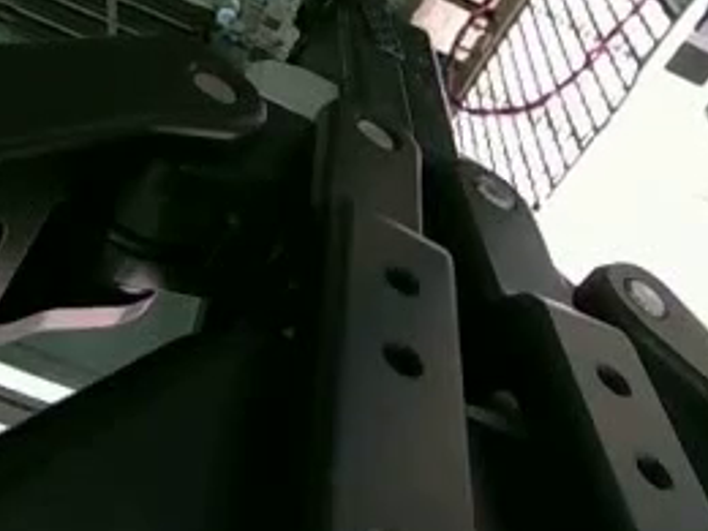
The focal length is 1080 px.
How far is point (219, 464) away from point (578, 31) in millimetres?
219

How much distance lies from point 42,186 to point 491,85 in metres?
0.24

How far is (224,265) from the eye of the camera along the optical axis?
0.11 metres

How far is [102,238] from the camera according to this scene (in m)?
0.11

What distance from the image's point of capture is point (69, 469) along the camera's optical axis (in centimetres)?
7.3

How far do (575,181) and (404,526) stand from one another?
0.17 meters

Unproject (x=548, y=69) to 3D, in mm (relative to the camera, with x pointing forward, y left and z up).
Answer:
(281, -51, 51)

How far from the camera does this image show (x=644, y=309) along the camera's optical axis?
122 mm

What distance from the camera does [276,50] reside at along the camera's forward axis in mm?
375

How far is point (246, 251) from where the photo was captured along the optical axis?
4.50 inches

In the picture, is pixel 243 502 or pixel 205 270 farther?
pixel 205 270

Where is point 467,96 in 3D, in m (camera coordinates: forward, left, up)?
(0.343, -0.036, 0.054)

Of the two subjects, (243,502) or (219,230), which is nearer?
(243,502)

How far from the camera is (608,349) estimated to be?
104mm

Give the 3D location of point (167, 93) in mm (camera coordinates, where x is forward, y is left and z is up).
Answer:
(109, 19, 18)

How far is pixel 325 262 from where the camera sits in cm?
9.5

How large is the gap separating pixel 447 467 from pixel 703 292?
1.377 feet

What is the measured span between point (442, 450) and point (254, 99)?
0.173 ft

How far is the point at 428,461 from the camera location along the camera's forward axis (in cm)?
7.8
